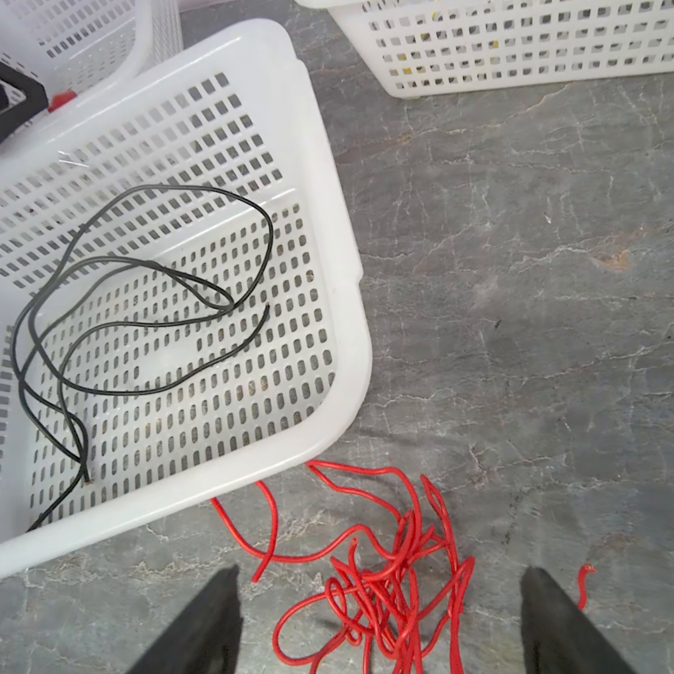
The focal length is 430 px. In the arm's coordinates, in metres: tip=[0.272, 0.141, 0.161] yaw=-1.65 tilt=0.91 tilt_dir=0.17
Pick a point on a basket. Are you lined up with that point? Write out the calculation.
Basket: pixel (442, 39)
Spot straight below the gripper: (459, 565)
Error right in the image ≈ 0.019 m, after correcting for the viewing angle (in raw pixels, the point is left of the landing spot)
Error up in the image ≈ 0.292 m
Image right, in the arm's axes = (cos(yaw), sin(yaw)) = (cos(-1.65), sin(-1.65)) = (-0.079, -0.997)
Image up, in the arm's axes = (-sin(yaw), cos(yaw)) = (0.997, -0.079)
Move = error right × image right + error up × image up = 0.019 × (-0.079, -0.997) + 0.292 × (0.997, -0.079) = (0.290, -0.042) m
New position = tip + move = (0.272, 0.141) + (0.290, -0.042) = (0.562, 0.099) m
Distance to move = √(0.290² + (-0.042)²) = 0.293 m
Lined up (within 0.02 m)? 0.293 ≥ 0.02, so no
